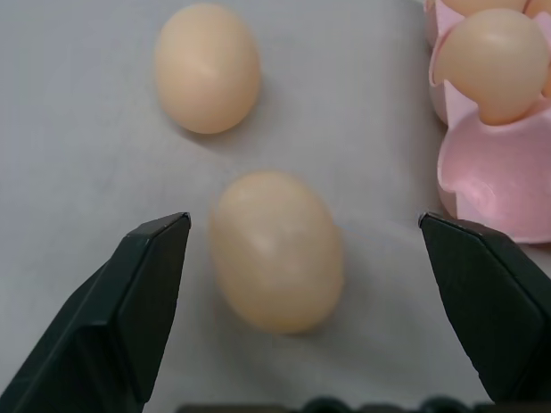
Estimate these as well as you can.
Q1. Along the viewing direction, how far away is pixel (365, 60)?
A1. 6.8 inches.

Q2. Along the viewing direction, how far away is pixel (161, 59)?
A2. 4.9 inches.

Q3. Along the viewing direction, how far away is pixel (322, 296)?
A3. 3.9 inches.

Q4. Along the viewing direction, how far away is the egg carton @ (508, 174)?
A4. 5.3 inches.

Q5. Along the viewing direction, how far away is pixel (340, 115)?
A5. 6.1 inches.

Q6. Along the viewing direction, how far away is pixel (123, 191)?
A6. 5.0 inches.

